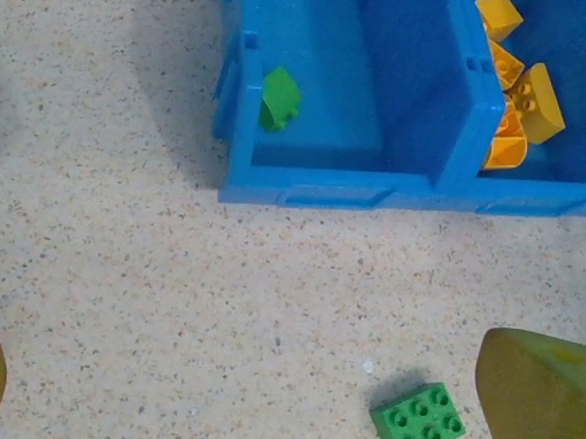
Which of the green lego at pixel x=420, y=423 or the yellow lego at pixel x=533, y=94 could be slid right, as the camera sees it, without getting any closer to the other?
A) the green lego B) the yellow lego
B
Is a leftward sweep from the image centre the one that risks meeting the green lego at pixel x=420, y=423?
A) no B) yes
A
